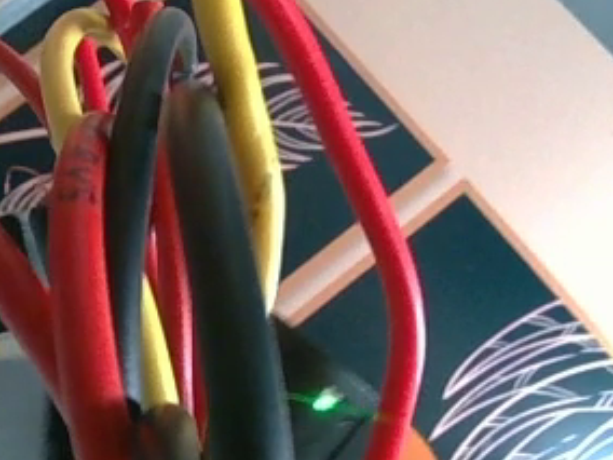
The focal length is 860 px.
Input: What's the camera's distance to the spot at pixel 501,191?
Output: Maybe 86.8 centimeters.
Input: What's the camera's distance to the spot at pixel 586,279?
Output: Maybe 85.5 centimeters.
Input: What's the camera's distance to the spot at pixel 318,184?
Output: Maybe 85.5 centimeters.
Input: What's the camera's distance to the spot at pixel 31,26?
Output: Maybe 86.2 centimeters.
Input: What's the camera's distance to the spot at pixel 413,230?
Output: Maybe 85.3 centimeters.
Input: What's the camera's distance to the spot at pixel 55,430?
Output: Maybe 24.3 centimeters.
